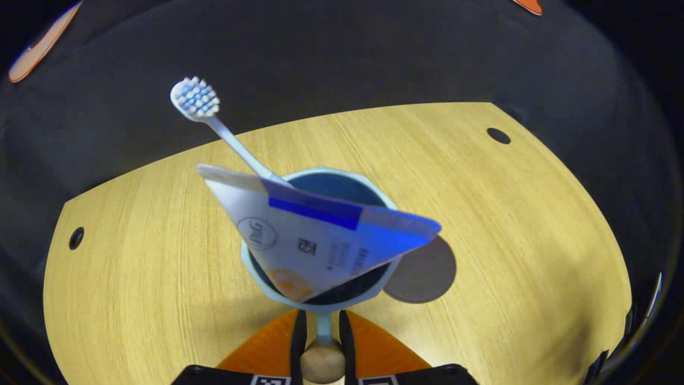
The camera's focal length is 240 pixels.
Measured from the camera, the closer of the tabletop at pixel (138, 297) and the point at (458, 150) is the tabletop at pixel (138, 297).
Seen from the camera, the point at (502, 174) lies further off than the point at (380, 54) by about 7 cm.
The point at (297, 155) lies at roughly 40 cm from the camera.
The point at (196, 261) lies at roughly 27 cm from the camera.
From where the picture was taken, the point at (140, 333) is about 18 cm away.
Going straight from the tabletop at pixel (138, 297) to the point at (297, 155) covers 37 cm.
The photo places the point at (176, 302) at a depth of 23 cm.
